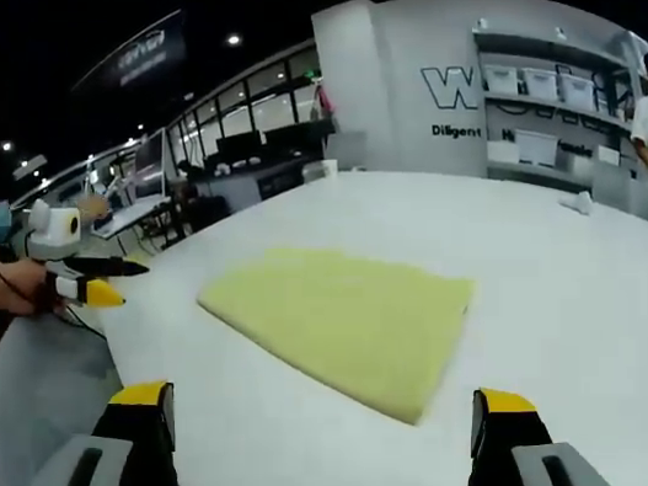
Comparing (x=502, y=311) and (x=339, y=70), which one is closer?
(x=502, y=311)

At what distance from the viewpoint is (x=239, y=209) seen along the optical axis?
262.2cm

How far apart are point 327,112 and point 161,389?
2.95m

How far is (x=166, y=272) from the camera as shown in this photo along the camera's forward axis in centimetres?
52.6

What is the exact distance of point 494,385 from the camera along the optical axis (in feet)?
0.58

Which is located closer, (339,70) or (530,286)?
(530,286)

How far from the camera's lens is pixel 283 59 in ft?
11.16

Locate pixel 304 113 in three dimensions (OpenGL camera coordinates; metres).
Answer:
(-0.293, 2.022, -3.703)

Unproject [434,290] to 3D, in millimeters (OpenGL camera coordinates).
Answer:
(147, -61, -320)

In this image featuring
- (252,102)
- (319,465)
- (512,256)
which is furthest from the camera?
(252,102)

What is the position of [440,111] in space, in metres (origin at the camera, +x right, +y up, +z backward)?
(1.189, 1.382, -2.248)

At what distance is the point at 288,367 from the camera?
0.809 feet

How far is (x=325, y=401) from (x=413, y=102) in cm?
287.4

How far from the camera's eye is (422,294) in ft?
1.05

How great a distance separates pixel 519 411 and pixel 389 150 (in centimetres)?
274.4

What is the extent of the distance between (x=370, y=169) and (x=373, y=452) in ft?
9.12

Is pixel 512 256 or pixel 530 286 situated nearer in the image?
pixel 530 286

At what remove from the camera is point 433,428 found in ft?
0.52

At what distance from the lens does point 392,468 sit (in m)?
0.13

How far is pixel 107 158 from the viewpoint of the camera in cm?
427.9

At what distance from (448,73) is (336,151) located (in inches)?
59.12

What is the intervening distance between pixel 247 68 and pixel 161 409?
15.882 ft

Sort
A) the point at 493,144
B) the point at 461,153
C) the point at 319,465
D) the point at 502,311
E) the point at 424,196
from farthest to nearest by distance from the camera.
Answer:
the point at 461,153 > the point at 493,144 > the point at 424,196 > the point at 502,311 > the point at 319,465
